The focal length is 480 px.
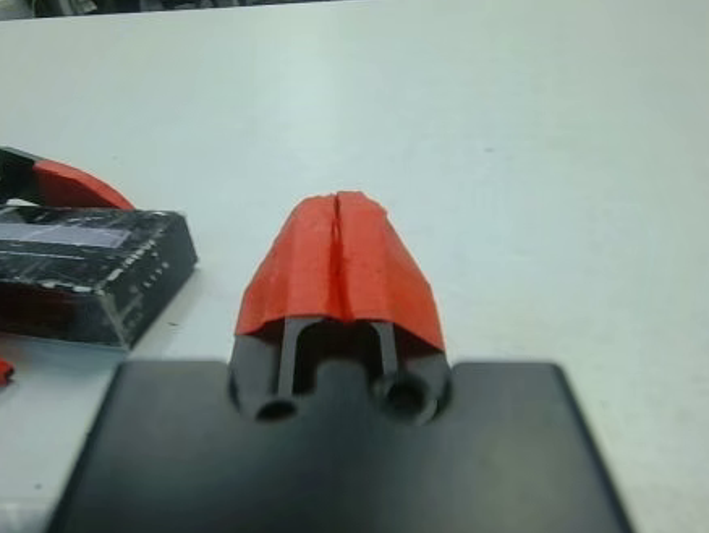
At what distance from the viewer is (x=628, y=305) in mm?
171

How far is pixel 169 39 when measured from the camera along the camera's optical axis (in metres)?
0.523

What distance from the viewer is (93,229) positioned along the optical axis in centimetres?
18.6

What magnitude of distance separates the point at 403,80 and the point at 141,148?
0.637ft

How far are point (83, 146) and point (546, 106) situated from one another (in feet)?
1.005

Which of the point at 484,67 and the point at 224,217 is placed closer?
the point at 224,217

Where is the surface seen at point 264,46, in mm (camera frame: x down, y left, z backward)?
(-219, 89, -468)

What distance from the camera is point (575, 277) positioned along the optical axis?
0.184m

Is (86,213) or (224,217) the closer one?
(86,213)

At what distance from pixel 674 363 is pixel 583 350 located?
0.99 inches

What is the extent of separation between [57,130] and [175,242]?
0.769 ft

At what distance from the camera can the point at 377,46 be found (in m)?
0.433

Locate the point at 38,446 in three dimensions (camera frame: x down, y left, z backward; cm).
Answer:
(5.6, 9.8, -14.7)

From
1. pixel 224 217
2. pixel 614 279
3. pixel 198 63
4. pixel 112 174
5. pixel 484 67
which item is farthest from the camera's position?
pixel 198 63

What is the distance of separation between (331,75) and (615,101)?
0.205 metres

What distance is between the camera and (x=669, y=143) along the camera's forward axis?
256 millimetres

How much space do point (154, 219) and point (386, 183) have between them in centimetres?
11.6

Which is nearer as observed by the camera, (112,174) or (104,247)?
(104,247)

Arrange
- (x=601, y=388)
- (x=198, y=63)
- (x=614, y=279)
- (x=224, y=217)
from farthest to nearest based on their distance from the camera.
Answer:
(x=198, y=63)
(x=224, y=217)
(x=614, y=279)
(x=601, y=388)

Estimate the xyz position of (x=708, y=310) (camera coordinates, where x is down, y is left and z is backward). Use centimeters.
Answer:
(1.4, -11.8, -16.7)

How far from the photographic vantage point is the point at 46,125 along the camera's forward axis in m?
0.354

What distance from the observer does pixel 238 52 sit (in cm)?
45.5

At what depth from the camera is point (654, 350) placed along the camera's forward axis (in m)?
0.156
